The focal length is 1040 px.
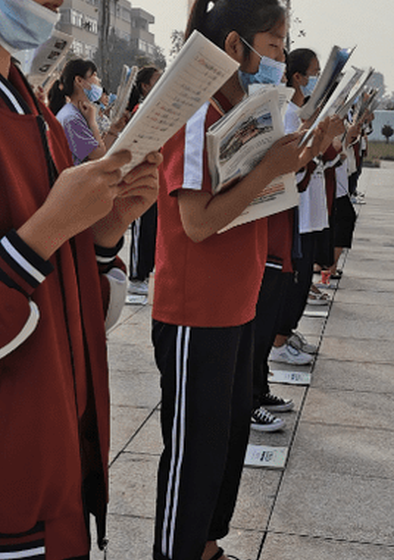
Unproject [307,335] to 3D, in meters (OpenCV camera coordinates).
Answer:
(0.82, 0.42, 7.82)

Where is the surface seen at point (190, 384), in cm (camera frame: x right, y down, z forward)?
(-2, 31, 309)

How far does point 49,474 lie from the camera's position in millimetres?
1513

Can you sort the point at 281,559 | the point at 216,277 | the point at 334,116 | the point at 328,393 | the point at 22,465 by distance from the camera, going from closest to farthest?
the point at 22,465 < the point at 216,277 < the point at 281,559 < the point at 334,116 < the point at 328,393

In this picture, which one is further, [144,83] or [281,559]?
[144,83]

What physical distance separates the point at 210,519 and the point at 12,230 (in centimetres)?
194

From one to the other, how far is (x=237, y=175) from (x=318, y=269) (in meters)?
8.17

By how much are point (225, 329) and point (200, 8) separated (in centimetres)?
102

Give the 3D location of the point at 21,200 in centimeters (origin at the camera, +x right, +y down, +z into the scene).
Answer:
(-26, -12, 152)

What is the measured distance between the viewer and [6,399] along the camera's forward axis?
1.49 meters

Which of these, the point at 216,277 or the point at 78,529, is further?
the point at 216,277

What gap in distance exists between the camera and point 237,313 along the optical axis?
3.10 meters

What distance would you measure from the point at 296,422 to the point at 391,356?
1.89 metres

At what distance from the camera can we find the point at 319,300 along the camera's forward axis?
30.1 ft

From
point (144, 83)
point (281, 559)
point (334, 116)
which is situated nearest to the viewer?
point (281, 559)

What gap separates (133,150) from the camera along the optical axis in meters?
1.53

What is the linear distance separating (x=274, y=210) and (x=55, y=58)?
1.44 meters

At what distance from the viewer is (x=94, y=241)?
178 cm

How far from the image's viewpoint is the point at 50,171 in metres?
1.61

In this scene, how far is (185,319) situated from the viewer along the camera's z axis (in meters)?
3.06

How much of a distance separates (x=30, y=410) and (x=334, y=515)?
9.43ft

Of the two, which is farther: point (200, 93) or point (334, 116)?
point (334, 116)

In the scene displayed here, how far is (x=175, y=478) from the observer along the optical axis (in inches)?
123
